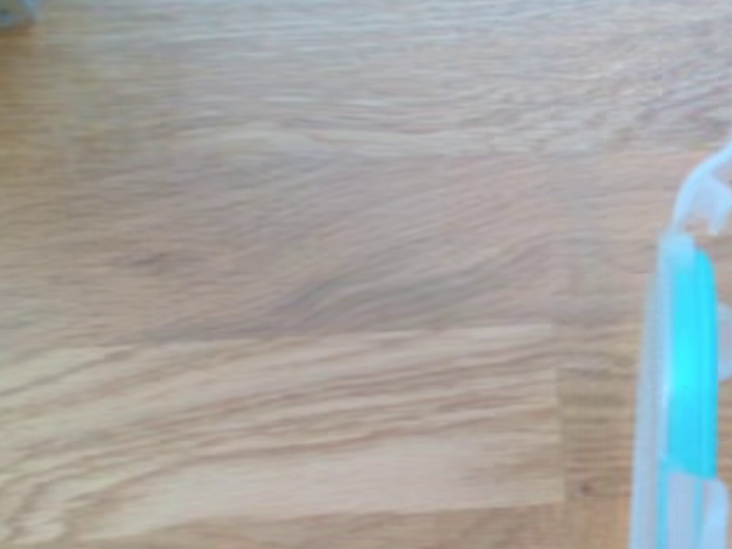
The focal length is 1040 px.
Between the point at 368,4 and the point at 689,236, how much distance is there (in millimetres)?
114

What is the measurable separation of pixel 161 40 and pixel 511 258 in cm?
11.5

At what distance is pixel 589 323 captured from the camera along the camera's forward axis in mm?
296

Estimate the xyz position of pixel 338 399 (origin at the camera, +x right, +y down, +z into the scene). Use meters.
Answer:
(-0.007, 0.034, 0.289)

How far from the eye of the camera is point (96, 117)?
0.963 feet

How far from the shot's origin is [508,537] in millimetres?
288

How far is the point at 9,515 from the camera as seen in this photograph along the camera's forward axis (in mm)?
282

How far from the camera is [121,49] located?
29.6cm

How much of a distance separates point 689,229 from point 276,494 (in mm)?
139

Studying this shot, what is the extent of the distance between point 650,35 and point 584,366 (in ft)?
0.331

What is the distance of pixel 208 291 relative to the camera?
29.0 cm

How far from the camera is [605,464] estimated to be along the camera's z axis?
0.957 ft

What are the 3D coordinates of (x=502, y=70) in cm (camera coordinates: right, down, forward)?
(4.0, -6.0, 30.2)

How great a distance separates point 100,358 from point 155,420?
22 mm

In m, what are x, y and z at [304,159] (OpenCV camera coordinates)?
(-0.017, -0.032, 0.296)

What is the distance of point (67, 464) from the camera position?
0.284 m

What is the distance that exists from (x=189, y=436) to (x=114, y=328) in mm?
35

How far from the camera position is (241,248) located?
29.2cm
